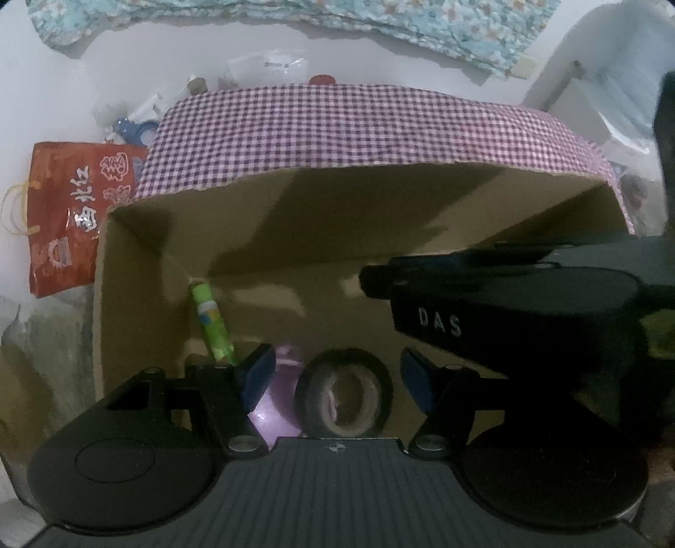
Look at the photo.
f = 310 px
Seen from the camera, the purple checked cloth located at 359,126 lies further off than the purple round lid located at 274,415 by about 0.087 meters.
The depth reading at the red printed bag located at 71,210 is 0.414 meters.
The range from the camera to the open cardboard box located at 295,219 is 0.169 meters.
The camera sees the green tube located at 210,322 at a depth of 0.199 meters.
